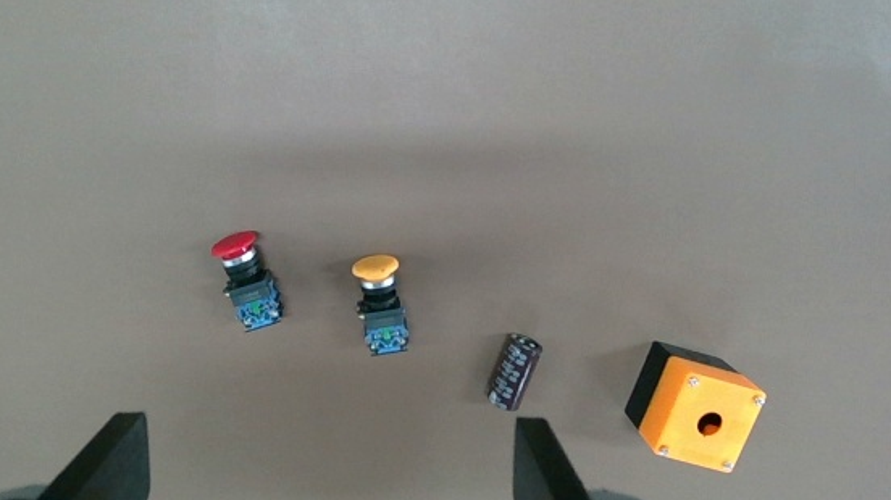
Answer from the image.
Give the lateral move that would center the gripper on the red button. A rough figure will do. Don't use digits. -> left ten centimetres
Distance the end effector must still advance to draw level with the red button? A rough figure will do. Don't use digits. -> thirty-five centimetres
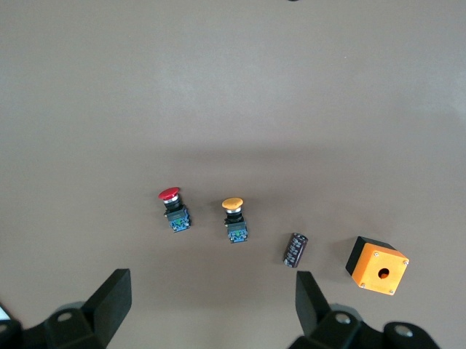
Give the lateral move that would center the gripper on the red button. A rough figure will do. Don't use digits. -> left ten centimetres
Distance the end effector must still advance to draw level with the red button? A rough figure will do. Don't use digits. -> thirty-five centimetres
